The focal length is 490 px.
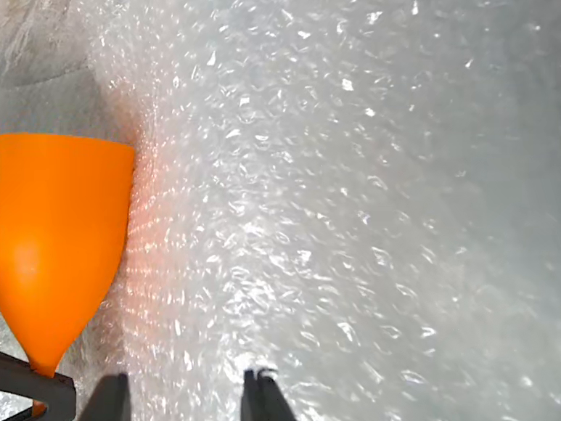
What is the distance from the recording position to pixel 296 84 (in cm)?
23.1

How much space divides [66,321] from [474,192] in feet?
0.642

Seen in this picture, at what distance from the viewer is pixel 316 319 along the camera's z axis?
22.8 centimetres

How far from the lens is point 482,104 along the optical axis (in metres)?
0.207

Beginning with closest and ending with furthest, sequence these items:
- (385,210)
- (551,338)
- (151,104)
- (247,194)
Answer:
(551,338), (385,210), (247,194), (151,104)

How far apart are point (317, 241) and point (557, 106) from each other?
10.0cm

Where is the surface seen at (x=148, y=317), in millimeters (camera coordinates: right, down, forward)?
(-73, 53, 267)

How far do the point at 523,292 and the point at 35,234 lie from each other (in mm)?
205

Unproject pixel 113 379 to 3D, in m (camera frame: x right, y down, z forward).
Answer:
(-0.032, 0.029, 0.092)

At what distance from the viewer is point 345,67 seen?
22.4cm

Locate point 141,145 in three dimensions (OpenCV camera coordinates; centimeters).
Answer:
(-8.0, -3.4, 27.1)

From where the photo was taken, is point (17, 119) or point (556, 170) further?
point (17, 119)

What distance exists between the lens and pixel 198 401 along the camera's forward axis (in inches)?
9.95

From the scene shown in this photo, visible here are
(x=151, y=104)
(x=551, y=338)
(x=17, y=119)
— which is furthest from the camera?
(x=17, y=119)

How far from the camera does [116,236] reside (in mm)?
259

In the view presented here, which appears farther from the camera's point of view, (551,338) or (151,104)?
(151,104)

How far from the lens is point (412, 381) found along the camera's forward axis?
214mm

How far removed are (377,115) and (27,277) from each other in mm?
180

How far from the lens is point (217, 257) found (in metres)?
0.247

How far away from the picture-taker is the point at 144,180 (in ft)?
0.882

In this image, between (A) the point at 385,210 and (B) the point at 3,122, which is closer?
(A) the point at 385,210

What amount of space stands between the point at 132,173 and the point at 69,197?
1.74 inches

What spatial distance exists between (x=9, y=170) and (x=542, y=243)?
0.748 feet
